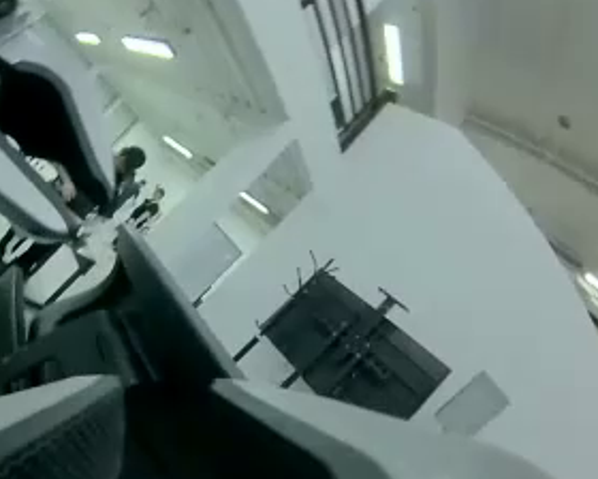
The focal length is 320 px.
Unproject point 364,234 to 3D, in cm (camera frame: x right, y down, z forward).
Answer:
(55.6, -4.3, 290.9)

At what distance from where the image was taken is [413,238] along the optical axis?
2.792 meters

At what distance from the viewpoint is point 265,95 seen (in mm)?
2370

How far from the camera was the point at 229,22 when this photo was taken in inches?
72.57

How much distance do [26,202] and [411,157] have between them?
3.353 m

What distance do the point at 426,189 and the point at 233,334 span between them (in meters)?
2.081

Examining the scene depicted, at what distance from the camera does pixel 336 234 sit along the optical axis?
2.963m

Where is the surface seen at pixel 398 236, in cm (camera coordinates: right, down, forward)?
(82.3, -2.1, 282.5)

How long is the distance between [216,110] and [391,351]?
2.946 m

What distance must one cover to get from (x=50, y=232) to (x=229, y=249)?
11.866 feet

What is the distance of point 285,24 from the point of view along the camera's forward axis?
6.421 ft

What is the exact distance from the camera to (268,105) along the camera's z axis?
8.204ft

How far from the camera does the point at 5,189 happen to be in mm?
99

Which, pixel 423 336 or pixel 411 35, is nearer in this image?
pixel 423 336

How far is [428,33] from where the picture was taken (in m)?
3.904

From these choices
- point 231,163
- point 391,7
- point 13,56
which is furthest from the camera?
point 391,7

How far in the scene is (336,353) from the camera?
224.3cm

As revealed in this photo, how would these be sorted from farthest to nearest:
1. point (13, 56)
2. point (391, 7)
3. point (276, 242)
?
point (391, 7), point (276, 242), point (13, 56)

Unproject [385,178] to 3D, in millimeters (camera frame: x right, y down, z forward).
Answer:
(811, -546, 3115)

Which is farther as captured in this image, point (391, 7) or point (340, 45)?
point (391, 7)

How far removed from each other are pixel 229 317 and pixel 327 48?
250.9 centimetres

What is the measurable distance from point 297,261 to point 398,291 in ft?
2.796

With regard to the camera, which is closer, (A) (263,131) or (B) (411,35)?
(A) (263,131)
